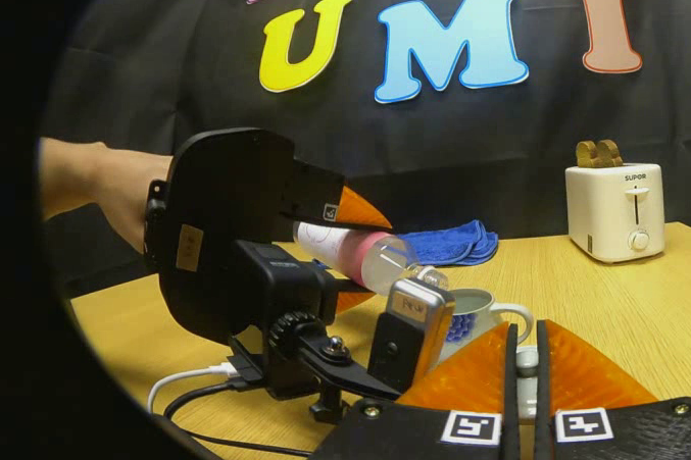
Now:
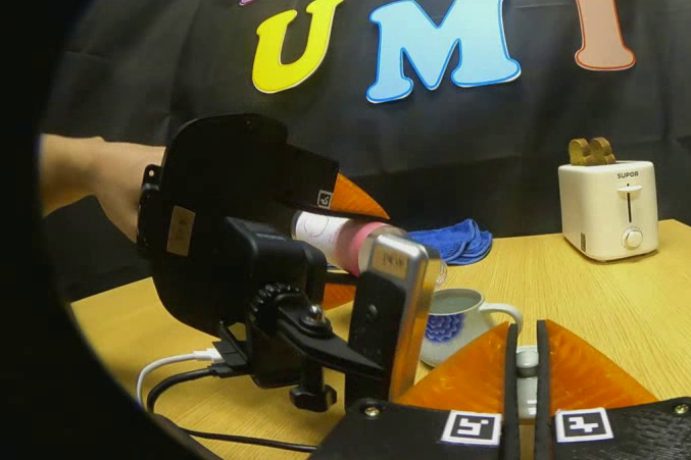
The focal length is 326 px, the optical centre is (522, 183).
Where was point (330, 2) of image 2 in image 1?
[337, 2]
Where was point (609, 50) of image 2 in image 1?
[617, 53]
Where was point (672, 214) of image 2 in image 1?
[678, 217]
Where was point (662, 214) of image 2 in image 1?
[669, 217]
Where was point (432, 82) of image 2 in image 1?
[440, 83]
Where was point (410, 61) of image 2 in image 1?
[418, 62]
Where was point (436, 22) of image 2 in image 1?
[444, 24]
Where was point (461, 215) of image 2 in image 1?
[468, 216]
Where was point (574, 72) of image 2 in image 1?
[581, 75]
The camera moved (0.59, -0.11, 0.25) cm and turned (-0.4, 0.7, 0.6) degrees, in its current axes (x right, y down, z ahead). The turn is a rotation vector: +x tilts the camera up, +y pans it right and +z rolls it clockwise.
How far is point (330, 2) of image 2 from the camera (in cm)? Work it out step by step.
In image 1: (337, 2)
Lens distortion: too large to triangulate
Depth ≈ 68.4 cm
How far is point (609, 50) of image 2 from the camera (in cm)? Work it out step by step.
In image 1: (617, 53)
Lens distortion: too large to triangulate
Depth ≈ 70.5 cm
